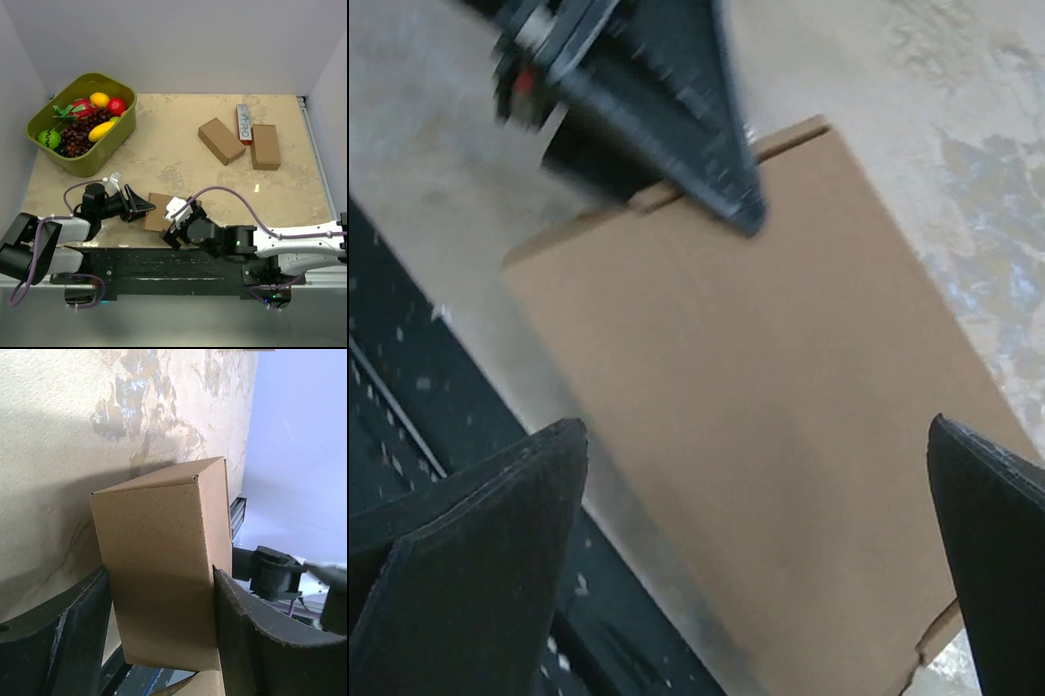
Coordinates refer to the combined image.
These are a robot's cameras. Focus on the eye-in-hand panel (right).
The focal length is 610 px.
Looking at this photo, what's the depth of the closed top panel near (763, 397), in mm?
200 millimeters
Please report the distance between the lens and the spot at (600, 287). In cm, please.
19.6 centimeters
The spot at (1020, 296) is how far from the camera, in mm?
304 millimeters
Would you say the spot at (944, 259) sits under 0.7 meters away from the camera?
yes
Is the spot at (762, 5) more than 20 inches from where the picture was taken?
no
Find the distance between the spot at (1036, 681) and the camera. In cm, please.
8.4 centimeters
